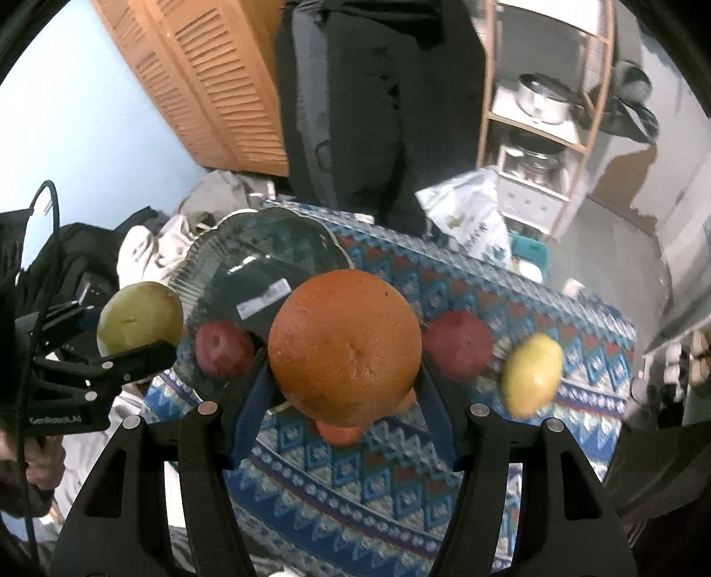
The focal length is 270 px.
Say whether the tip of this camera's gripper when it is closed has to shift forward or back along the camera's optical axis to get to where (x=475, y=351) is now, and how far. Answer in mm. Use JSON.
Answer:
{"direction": "forward", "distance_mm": 88}

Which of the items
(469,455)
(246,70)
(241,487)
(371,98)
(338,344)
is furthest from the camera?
(246,70)

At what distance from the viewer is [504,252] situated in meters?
0.694

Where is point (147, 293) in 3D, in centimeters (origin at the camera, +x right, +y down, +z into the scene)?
(-12.8, 0.4, 14.4)

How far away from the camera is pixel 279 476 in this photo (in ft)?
0.779

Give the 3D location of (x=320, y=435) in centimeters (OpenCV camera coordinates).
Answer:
(-2.6, 15.9, 26.4)

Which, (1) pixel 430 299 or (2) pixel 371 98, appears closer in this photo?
(1) pixel 430 299

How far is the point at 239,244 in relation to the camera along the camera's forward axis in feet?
1.233

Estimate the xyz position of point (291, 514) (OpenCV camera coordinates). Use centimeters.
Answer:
(-5.5, 23.7, 20.9)

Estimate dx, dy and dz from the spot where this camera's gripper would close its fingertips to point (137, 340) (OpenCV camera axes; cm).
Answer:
(-12.8, -0.4, 0.2)

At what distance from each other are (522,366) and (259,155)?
100.2 cm

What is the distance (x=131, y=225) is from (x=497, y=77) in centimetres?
153.6

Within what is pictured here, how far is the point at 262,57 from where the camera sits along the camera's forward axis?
0.475 meters

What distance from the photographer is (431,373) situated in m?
0.092

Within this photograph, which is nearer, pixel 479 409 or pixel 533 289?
pixel 479 409

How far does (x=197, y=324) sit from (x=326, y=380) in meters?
0.313

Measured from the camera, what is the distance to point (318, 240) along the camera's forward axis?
322 millimetres

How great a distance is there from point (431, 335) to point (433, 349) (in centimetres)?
1.4

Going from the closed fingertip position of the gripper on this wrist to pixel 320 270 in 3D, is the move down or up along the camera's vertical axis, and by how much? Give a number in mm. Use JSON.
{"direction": "up", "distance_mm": 57}

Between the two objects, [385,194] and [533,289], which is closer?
[533,289]

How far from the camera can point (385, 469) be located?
0.766ft

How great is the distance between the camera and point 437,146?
547 millimetres

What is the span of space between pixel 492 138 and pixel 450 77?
0.822 feet

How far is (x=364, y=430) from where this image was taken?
0.856ft

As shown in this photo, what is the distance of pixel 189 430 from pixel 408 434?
24.4 centimetres

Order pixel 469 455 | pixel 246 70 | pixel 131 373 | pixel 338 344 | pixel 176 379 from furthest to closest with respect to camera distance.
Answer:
pixel 246 70
pixel 176 379
pixel 131 373
pixel 338 344
pixel 469 455

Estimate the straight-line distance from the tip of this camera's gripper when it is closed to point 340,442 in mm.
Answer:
151
